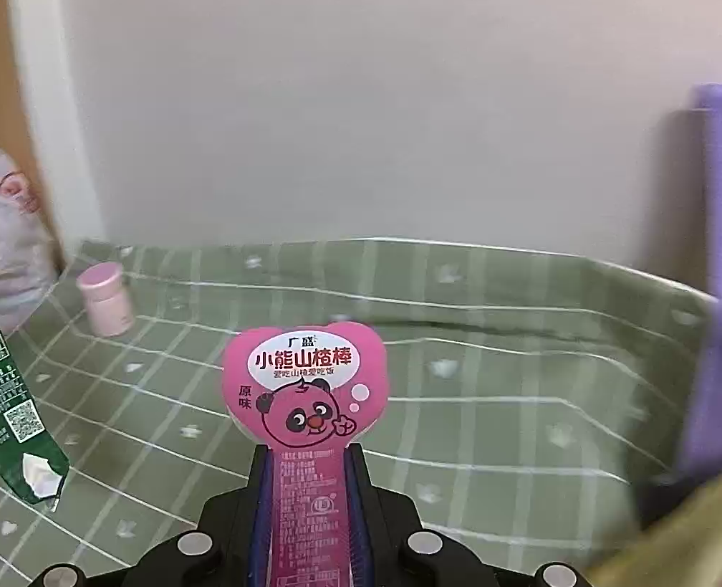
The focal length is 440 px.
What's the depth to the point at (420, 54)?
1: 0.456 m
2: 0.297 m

2

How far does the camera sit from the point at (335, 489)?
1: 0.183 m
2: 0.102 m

2

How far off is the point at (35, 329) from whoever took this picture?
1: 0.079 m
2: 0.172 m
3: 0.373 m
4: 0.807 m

3

